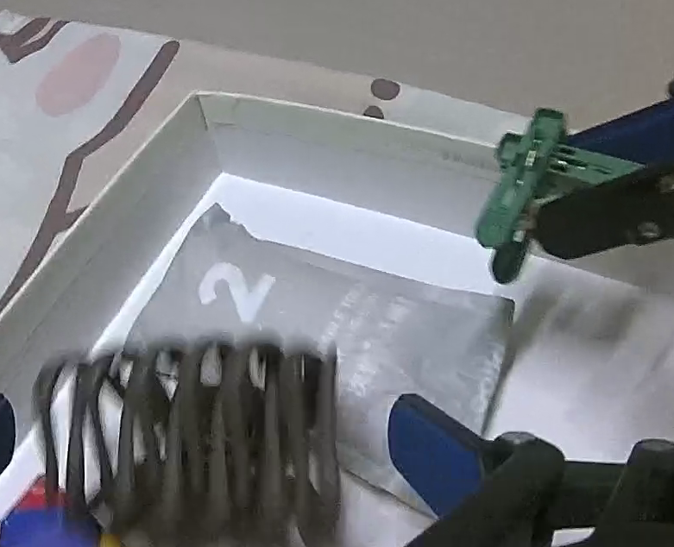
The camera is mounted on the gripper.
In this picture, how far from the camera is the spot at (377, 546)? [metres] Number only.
0.199
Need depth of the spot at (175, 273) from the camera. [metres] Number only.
0.254
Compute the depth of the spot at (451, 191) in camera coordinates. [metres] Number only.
0.263
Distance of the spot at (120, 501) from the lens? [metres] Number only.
0.179
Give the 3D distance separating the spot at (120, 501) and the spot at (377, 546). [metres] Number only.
0.084
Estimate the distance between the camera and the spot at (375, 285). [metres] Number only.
0.234
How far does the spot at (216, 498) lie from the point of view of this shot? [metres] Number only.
0.176
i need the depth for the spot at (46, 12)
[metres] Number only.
0.456
